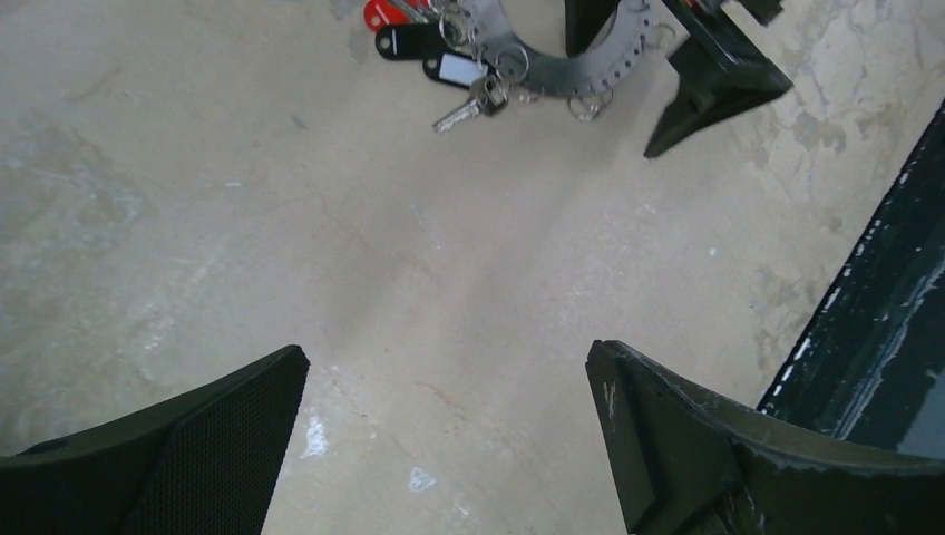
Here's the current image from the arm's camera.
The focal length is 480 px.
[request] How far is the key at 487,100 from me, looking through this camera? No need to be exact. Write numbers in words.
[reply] three hundred ten millimetres
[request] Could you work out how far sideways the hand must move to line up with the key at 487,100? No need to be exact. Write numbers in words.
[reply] right: fourteen millimetres
